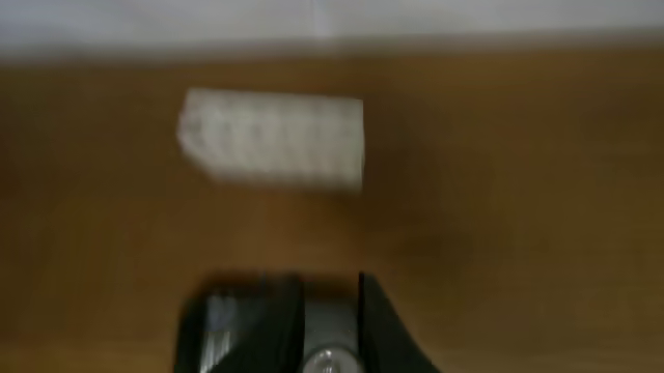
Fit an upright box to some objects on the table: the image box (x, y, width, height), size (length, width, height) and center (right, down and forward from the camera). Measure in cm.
1. white rectangular object: [177, 88, 187, 102], [24.0, 13.6, 9.2], [-8.4, -7.9, 39.4] cm

